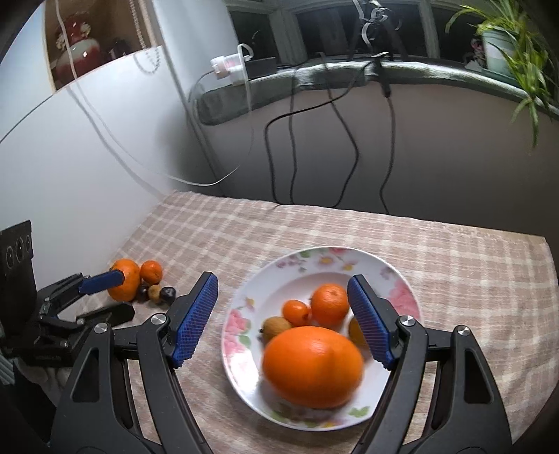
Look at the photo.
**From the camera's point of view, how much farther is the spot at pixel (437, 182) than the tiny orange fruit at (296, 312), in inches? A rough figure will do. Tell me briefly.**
Roughly 5 inches.

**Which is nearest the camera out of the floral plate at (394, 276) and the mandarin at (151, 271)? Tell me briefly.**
The floral plate is closest.

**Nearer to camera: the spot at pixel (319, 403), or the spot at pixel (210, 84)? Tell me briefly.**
Looks like the spot at pixel (319, 403).

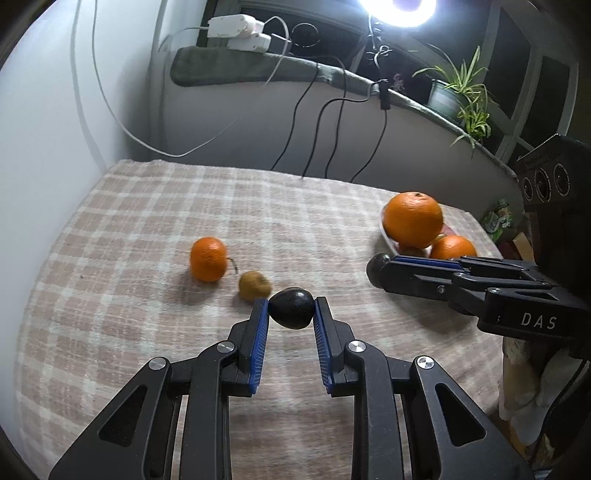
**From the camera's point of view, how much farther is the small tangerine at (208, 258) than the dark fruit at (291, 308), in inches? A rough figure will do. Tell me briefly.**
Roughly 2 inches.

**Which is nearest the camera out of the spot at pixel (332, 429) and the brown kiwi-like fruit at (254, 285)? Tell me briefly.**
The spot at pixel (332, 429) is closest.

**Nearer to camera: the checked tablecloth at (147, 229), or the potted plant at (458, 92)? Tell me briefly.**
Looks like the checked tablecloth.

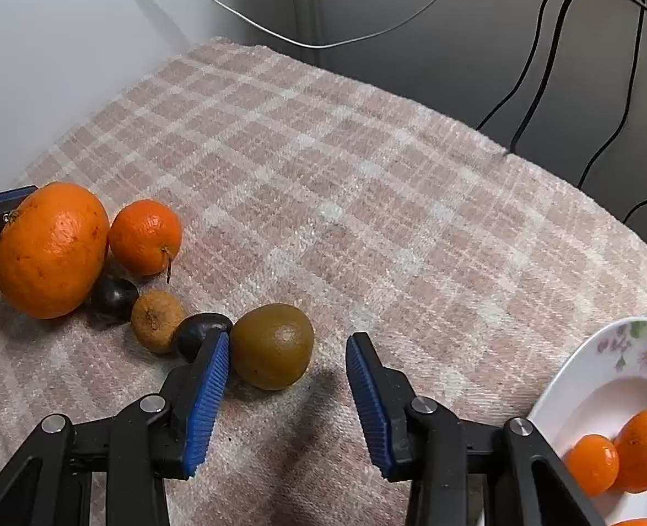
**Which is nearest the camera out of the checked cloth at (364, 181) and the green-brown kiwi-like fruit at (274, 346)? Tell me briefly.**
The green-brown kiwi-like fruit is closest.

